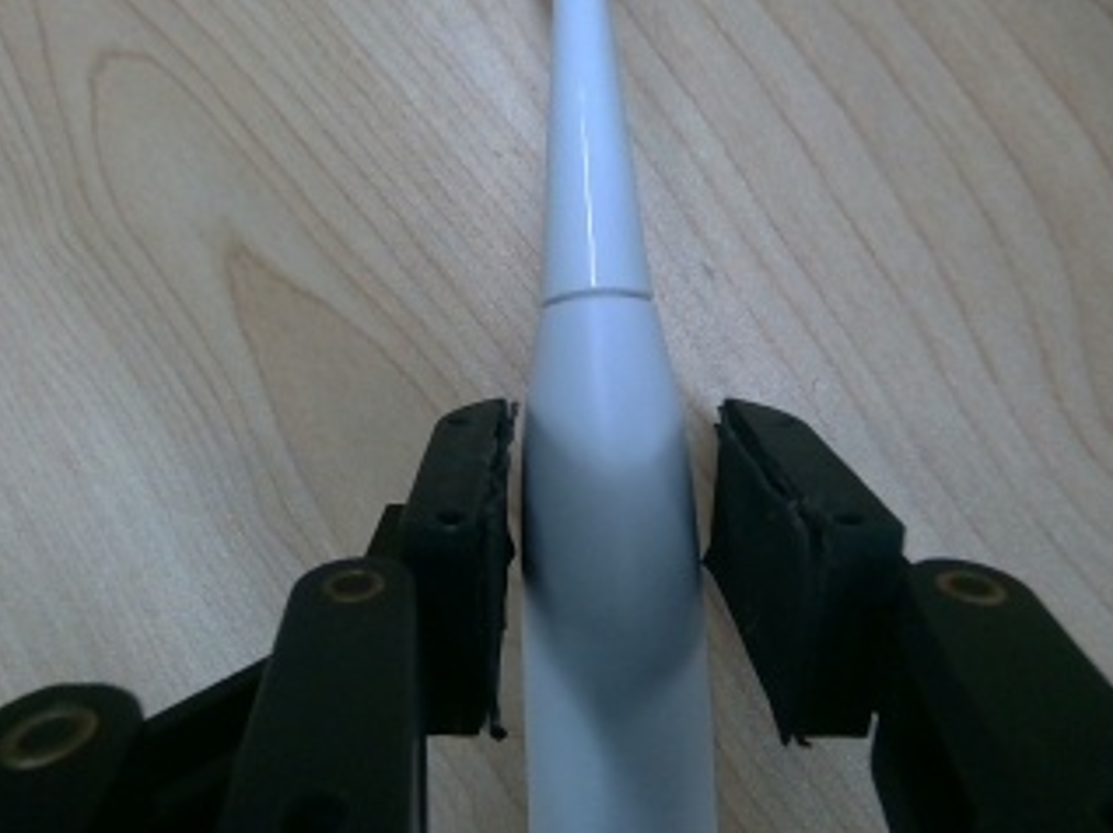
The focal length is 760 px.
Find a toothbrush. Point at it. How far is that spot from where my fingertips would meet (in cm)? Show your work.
Where the fingertips would meet: at (608, 457), depth ≈ 11.2 cm
Toothbrush: at (614, 610), depth ≈ 8.6 cm
Ahead = object depth - fingertip depth = 8.6 - 11.2 = -2.6 cm
Right of the fingertips ≈ -0.1 cm
Down from the fingertips ≈ 1.6 cm
Total distance = √(ahead² + right² + down²) = √((-2.6)² + (-0.1)² + 1.6²) = 3.1 cm
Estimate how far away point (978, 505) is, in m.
0.112
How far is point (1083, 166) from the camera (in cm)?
11.4
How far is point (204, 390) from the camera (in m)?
0.123
